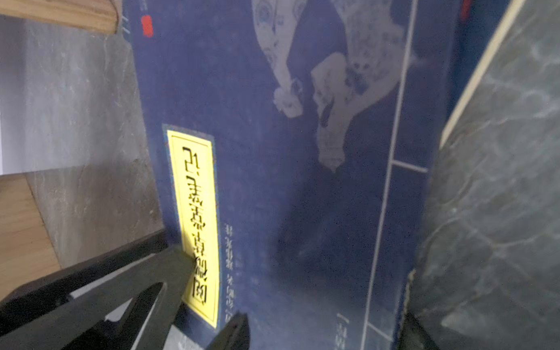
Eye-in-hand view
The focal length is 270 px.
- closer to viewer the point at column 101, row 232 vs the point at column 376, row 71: The point at column 376, row 71
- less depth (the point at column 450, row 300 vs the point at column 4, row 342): The point at column 450, row 300
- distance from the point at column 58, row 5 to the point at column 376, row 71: 0.199 m
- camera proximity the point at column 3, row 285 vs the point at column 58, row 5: The point at column 58, row 5
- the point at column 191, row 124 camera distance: 0.124 m
